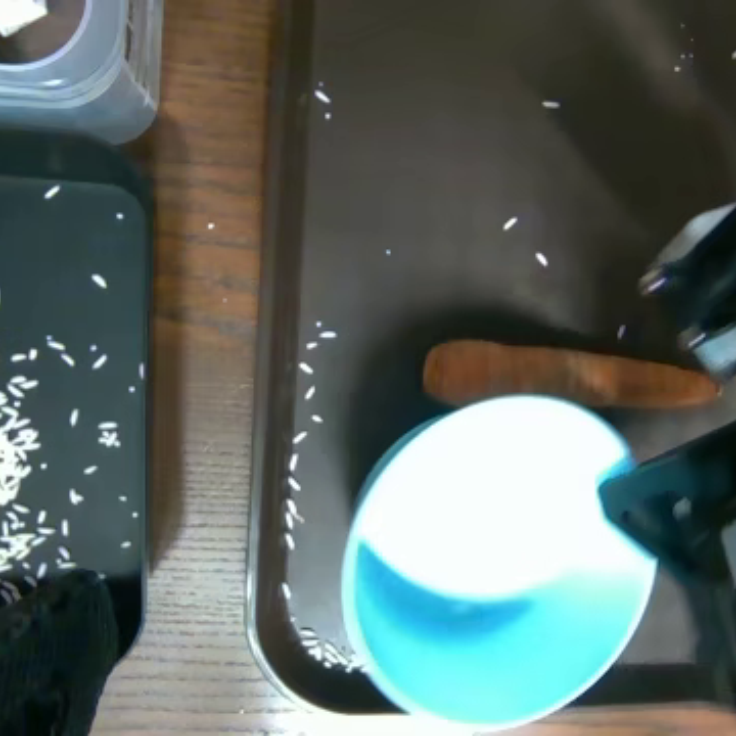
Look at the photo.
Input: Relative to the gripper, where exactly is the black tray seen at (426, 152): left/right, above/below, ahead/behind in cm? Round it. Digits only. Use signs: + is right and up and forward.
Output: [0, 3, 21]
